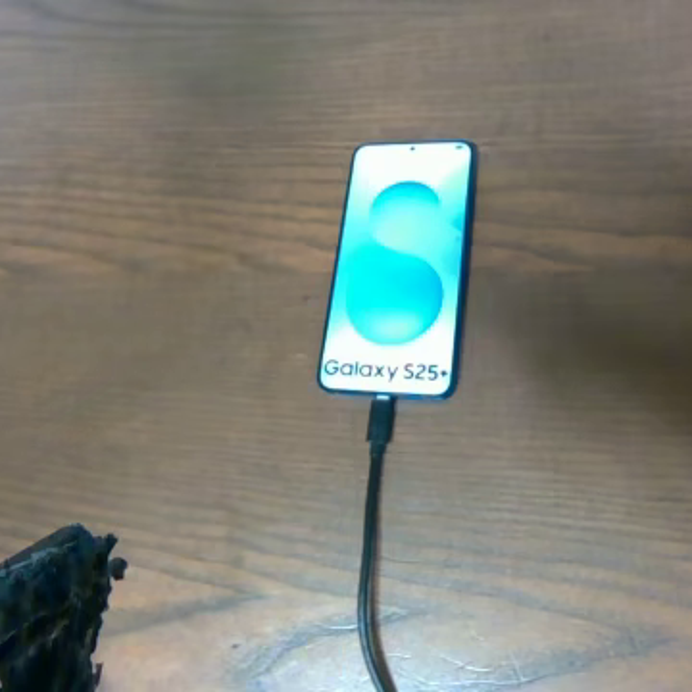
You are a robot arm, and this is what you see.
(1) how far ahead along the gripper direction is the phone
[mm]
Solution: 280 millimetres
(2) Gripper pointing at the phone with under 43 millimetres of offset from its axis?
Solution: Yes
